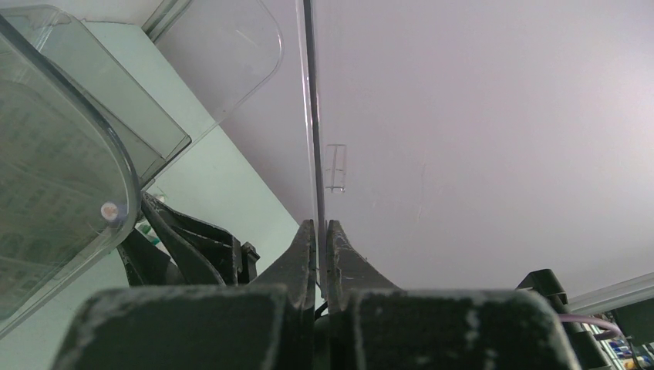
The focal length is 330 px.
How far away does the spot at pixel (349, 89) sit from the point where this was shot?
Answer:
67.5 cm
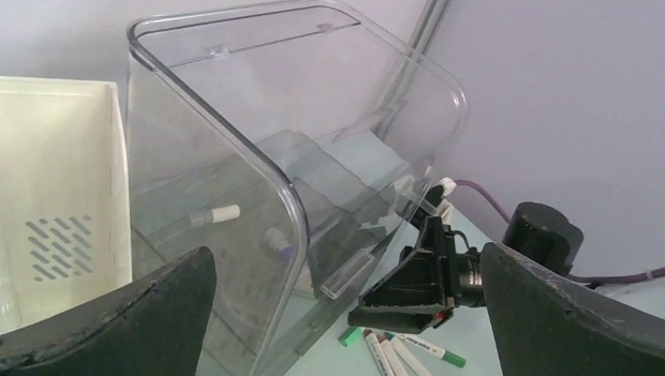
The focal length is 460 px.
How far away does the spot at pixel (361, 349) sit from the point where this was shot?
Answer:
55.4 cm
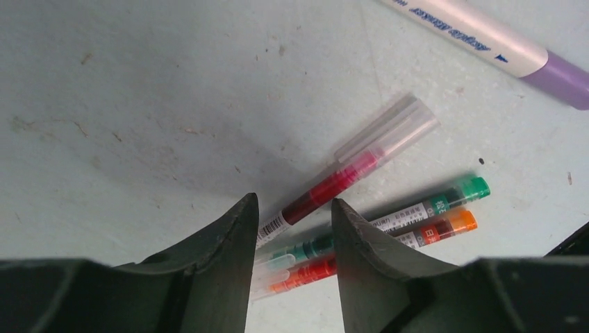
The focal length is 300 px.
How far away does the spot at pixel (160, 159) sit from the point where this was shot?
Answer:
15.2 cm
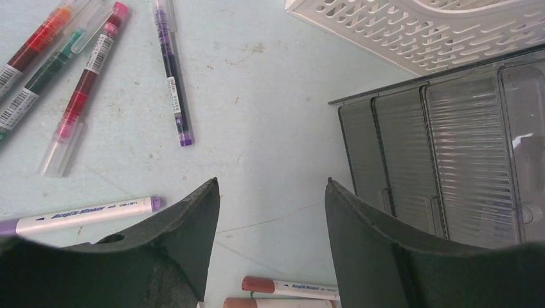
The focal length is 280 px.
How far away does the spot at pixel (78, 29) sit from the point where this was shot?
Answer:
20.1 cm
